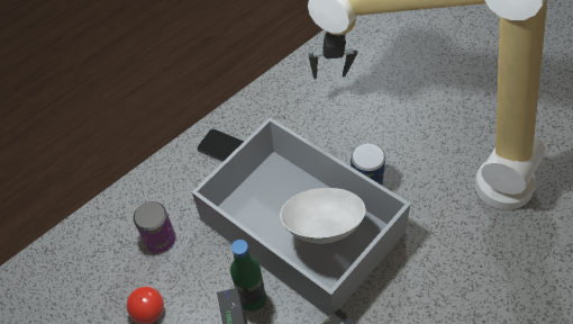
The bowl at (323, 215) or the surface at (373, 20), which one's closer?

bowl at (323, 215)

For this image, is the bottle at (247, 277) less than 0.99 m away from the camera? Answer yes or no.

No.

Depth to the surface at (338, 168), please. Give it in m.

1.4

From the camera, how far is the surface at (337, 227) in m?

1.4

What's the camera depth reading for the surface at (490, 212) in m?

1.5

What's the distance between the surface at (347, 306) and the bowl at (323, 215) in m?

0.2

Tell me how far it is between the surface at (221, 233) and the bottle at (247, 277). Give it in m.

0.2

